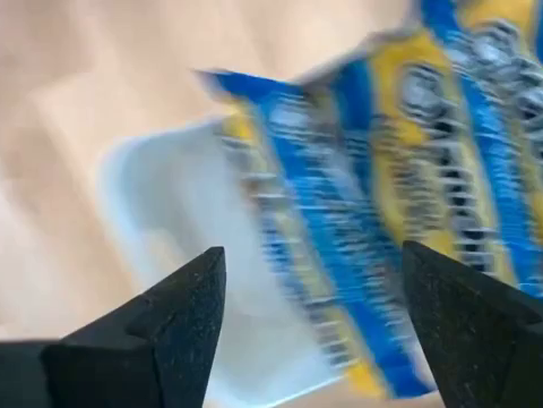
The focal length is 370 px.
When you look at this photo, can you tell me which of the two, the point at column 472, row 299 or the point at column 45, row 37, is positioned farther away from the camera that took it? -> The point at column 45, row 37
When you look at this photo, can you tell me which of the two, the point at column 44, row 49 or the point at column 161, row 285, is positioned farther away from the camera that took it? -> The point at column 44, row 49
When you look at this photo, can you tell me which of the two, the point at column 196, row 298 or the point at column 97, row 130, is positioned farther away from the camera that took it? -> The point at column 97, row 130
How far from the camera would you say the point at column 197, row 161 is? (Unit: metres) -> Around 0.221 metres
Length of the straight line joining the point at column 161, row 285 and the point at column 44, row 49? (Unit: metres) -> Around 0.208 metres
Give me the direct distance from the point at column 196, row 298 to the point at column 472, row 299. (Unit: metres) -> Around 0.055 metres
Between the point at column 197, row 161 and the point at column 45, row 37, what's the distance? (Unit: metres) -> Around 0.115 metres
